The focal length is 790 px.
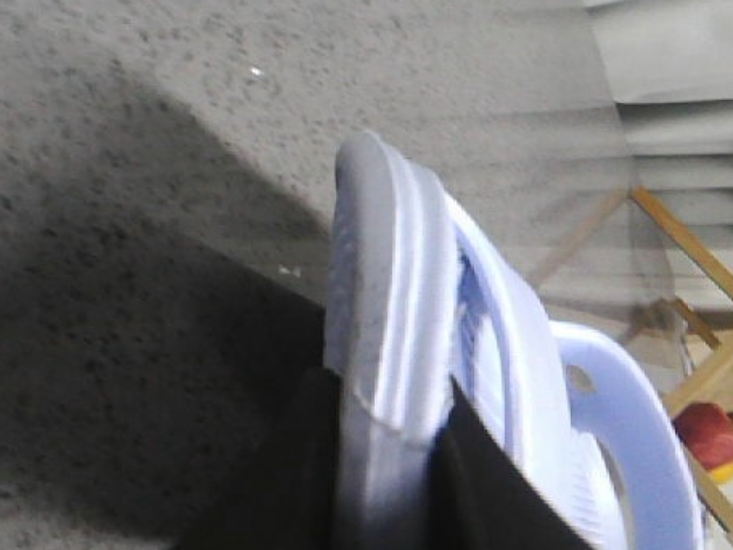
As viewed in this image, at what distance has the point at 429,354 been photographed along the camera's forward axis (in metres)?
0.097

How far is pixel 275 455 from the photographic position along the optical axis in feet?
0.292

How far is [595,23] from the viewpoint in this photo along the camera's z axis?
72.9cm

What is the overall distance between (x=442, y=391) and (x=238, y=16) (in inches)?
6.43

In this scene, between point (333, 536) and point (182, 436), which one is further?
point (182, 436)

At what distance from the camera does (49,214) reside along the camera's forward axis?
170 mm

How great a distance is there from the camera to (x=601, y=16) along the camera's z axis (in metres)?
0.721

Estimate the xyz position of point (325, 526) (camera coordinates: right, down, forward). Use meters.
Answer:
(-0.004, 0.027, 0.088)

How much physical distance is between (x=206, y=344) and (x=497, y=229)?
0.271 meters

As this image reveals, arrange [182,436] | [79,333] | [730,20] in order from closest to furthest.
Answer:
[79,333] < [182,436] < [730,20]

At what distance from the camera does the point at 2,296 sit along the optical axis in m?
0.161

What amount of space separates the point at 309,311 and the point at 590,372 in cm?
9.2

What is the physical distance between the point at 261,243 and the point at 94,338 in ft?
0.228

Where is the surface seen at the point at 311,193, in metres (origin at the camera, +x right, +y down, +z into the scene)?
(-0.019, -0.027, 0.266)

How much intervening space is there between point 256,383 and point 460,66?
0.223m

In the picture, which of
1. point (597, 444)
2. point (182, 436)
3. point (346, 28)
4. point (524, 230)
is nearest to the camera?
point (182, 436)

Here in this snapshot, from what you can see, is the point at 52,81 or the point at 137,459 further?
the point at 137,459

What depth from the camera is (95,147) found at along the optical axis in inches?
7.10

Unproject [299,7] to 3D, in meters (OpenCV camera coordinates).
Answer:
(-0.022, -0.088, 0.255)

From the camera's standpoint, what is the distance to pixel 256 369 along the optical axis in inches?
9.52

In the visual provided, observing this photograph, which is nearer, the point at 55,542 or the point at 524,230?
the point at 55,542

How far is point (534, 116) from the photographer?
20.82 inches

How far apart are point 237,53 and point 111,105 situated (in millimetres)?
54
